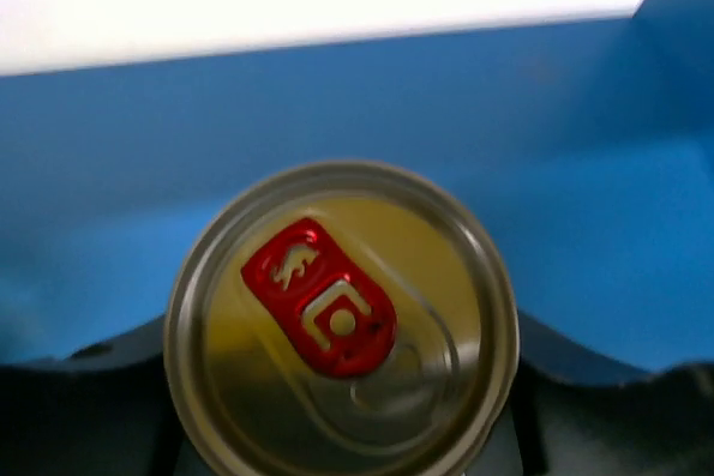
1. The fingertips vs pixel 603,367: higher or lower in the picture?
higher
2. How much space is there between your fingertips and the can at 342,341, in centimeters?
7.8 cm
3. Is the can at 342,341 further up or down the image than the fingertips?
down
